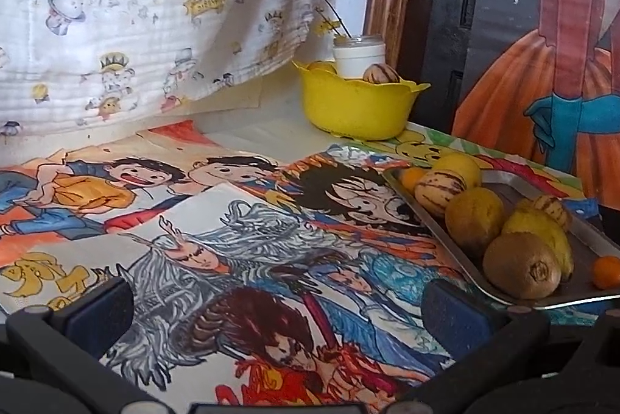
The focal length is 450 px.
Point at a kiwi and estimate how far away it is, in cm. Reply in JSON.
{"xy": [522, 267], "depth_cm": 27.1}
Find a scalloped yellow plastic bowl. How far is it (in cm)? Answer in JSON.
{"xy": [349, 108], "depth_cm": 65.9}
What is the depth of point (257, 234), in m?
0.343
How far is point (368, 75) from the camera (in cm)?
63.4
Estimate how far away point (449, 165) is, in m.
0.464
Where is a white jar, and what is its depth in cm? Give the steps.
Pixel: (356, 53)
Edge pixels: (334, 57), (385, 57)
Span in the image = 385 − 334 = 51 px
Physical span ≈ 7.9 cm
Depth = focal length × physical span ÷ span in the image = 450 × 7.9 ÷ 51 = 69.7 cm
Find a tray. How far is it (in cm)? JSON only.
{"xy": [589, 243], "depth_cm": 38.6}
